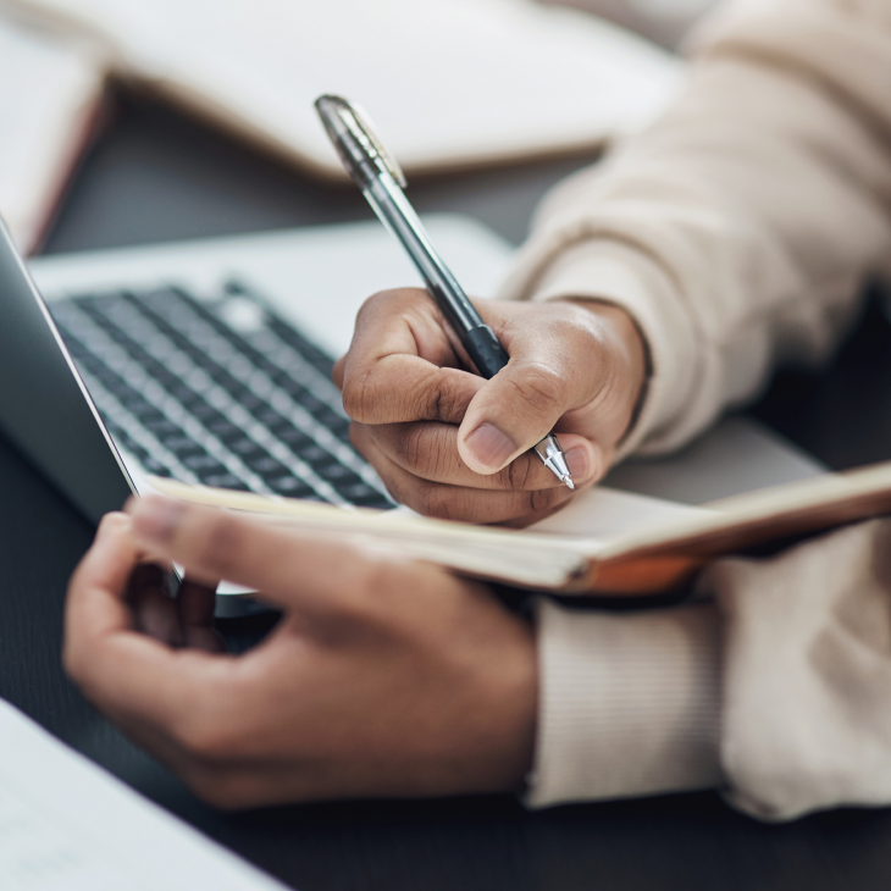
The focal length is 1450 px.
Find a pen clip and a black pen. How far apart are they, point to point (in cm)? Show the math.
Pen clip: pixel (357, 132), depth ≈ 45.6 cm
Black pen: pixel (419, 245), depth ≈ 44.2 cm
Gap in the image plane ≈ 4.2 cm
Depth gap = 45.6 - 44.2 = 1.4 cm
Total distance = √(gap in the image plane² + depth gap²) = √(4.2² + 1.4²) = 4.4 cm
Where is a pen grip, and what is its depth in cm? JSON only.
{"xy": [485, 350], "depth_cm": 42.7}
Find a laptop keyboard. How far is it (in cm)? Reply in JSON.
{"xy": [216, 392], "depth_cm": 53.6}
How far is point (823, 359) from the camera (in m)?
0.609
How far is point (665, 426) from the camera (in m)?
0.519
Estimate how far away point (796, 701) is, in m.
0.390
